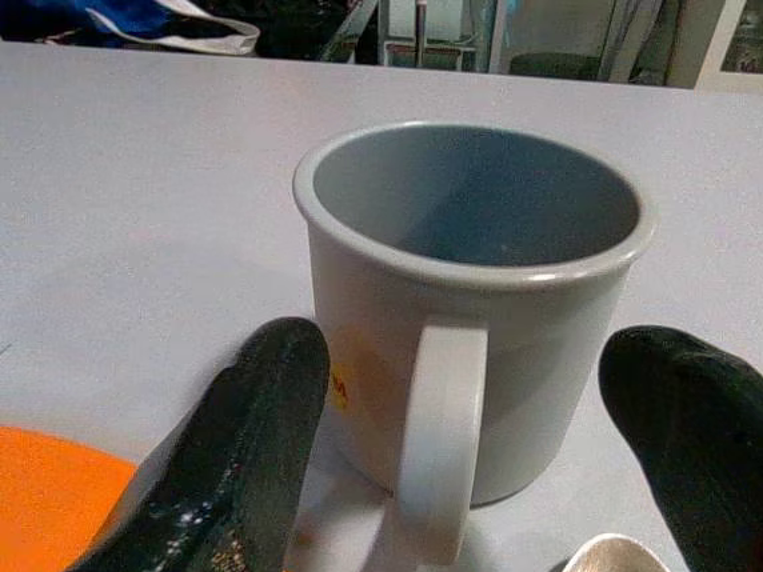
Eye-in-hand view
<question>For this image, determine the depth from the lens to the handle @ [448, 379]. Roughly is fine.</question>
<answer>roughly 4 in</answer>
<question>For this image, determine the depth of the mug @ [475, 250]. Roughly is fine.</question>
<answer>roughly 7 in</answer>
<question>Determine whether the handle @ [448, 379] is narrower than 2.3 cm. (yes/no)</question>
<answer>yes</answer>
